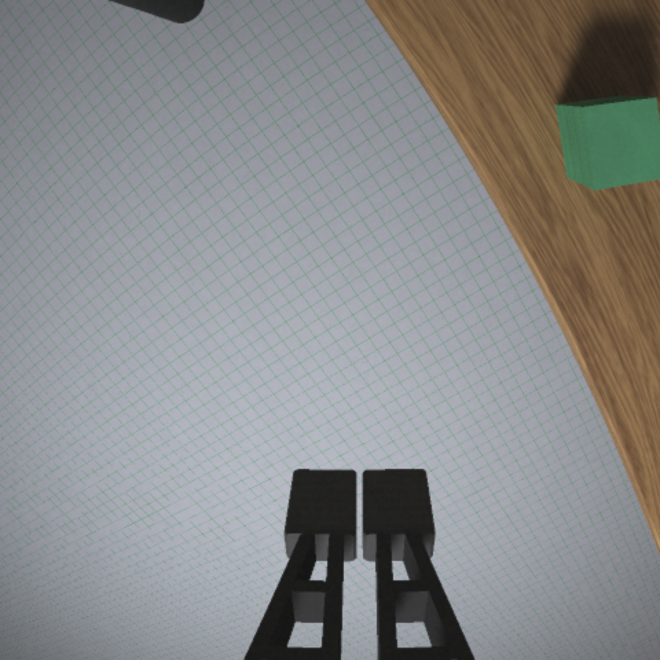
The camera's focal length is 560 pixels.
Question: What direction, left or right, puts the gripper in line with the block at <611, 140>?
Answer: Right, I think.

Question: Is the block at <611, 140> beyond where the jaws end up after a 310 millimetres advance along their pointing direction? Write 1 for yes and 0 for no.
Answer: 0

Question: Quick one: lateral offset from the jaws to the spot at <545, 242>?
Answer: Probably 112 millimetres to the right.

Question: Guess how far the spot at <545, 242> is from the lens.
Answer: Close to 317 millimetres.

